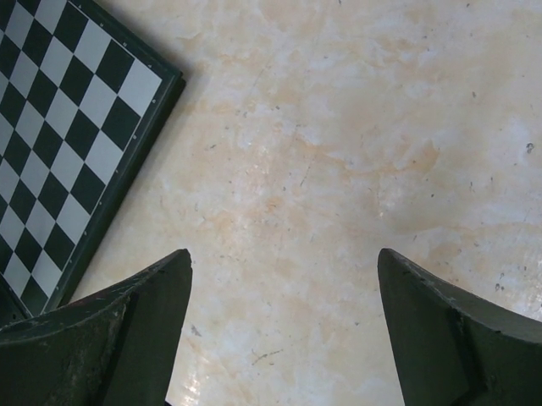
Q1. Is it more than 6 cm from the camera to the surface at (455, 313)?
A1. yes

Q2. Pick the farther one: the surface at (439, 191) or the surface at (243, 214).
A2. the surface at (243, 214)

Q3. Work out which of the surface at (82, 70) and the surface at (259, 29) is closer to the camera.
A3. the surface at (259, 29)

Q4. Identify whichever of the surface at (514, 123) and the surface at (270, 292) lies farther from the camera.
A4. the surface at (270, 292)

